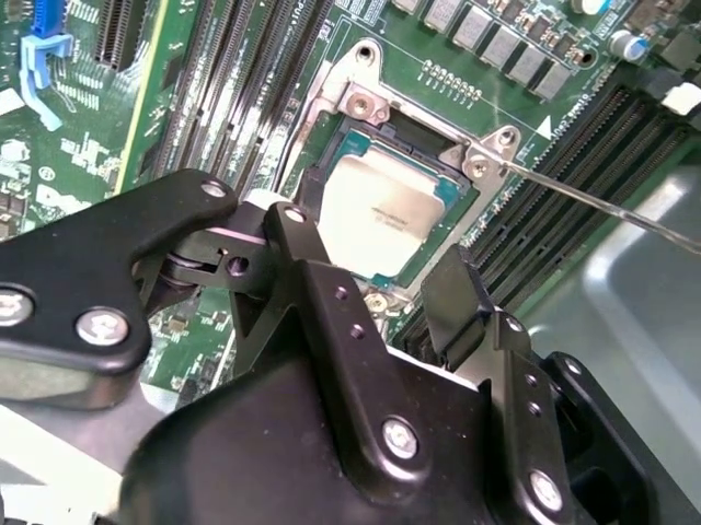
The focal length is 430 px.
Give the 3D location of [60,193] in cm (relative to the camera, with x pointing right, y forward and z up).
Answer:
(-10.7, 15.9, 2.5)

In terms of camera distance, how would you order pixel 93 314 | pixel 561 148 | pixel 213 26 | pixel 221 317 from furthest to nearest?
pixel 221 317, pixel 561 148, pixel 213 26, pixel 93 314

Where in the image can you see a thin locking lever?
[597, 206]

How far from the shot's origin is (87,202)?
16.2cm

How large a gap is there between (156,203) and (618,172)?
0.15 meters

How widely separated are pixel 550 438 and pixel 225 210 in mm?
83

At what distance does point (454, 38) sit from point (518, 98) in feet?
0.10

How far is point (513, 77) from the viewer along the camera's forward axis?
0.434 ft

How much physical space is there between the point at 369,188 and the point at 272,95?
44mm

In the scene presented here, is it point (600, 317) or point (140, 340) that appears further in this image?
point (600, 317)

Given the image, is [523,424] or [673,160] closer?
[523,424]

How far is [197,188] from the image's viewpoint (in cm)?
10.0

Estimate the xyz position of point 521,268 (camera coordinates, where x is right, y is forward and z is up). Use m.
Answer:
(0.072, 0.180, -0.004)

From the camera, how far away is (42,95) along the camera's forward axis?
5.46 inches

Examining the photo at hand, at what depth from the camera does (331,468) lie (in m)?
0.06

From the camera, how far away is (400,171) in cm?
15.0

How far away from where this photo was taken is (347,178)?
14.9 cm

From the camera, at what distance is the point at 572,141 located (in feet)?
0.48
